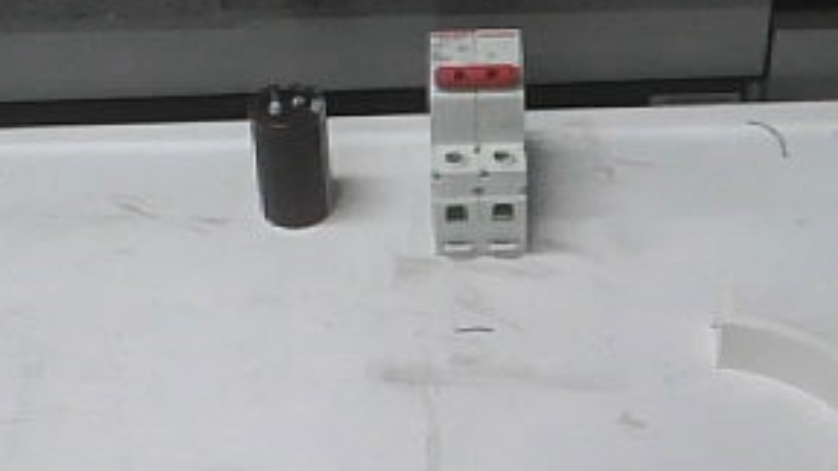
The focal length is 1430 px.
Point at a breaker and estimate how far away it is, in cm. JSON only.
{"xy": [475, 143], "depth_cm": 52.8}
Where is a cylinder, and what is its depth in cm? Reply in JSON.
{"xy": [292, 155], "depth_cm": 54.7}
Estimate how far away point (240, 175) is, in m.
0.596
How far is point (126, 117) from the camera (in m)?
0.642
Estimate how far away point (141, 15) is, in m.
0.593
